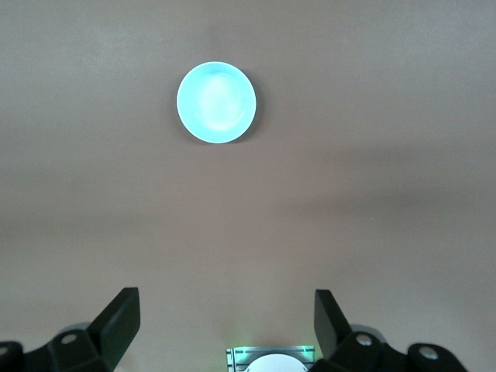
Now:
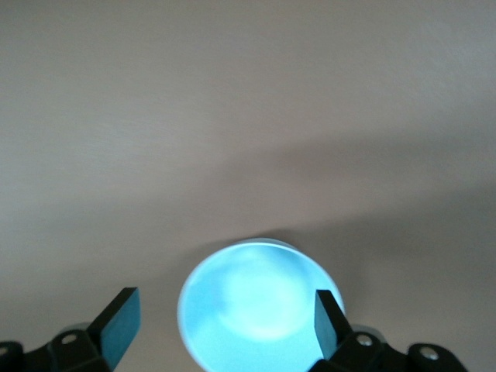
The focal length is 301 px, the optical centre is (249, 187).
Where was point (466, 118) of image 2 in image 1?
[330, 23]
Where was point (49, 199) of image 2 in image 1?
[105, 32]
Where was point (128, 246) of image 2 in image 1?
[148, 68]
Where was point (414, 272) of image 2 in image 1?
[296, 103]
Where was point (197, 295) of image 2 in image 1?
[186, 93]
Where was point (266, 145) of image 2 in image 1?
[232, 20]
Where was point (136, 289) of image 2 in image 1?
on the gripper
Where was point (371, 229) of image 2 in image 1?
[278, 76]
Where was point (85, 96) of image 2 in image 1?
out of view
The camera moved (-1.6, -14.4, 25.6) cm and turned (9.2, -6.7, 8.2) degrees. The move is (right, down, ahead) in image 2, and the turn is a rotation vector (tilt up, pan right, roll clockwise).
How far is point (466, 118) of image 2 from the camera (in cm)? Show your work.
Match in image 1: (330, 23)
Lens distortion: small
With the camera's turn undone = (330, 23) rotated by (-9.2, 6.7, -8.2) degrees = (341, 65)
Disparity in x = 341 - 466 = -125 px
Pixels from centre = 341 - 249 = 92 px
Depth = (focal length * move right - pixels from centre * move ahead) / disparity = (301 * (-1.6) - 92 * 25.6) / (-125) = (-481.6 - 2355.2) / (-125) = -2836.8 / (-125) = 22.7 cm
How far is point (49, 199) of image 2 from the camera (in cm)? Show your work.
Match in image 1: (105, 32)
Lens distortion: small
With the camera's turn undone = (105, 32) rotated by (-9.2, 6.7, -8.2) degrees = (138, 111)
Disparity in x = 138 - 49 = 89 px
Pixels from centre = 138 - 249 = -111 px
Depth = (focal length * move right - pixels from centre * move ahead) / disparity = (301 * (-1.6) - (-111) * 25.6) / 89 = (-481.6 - (-2841.6)) / 89 = 2360 / 89 = 26.5 cm
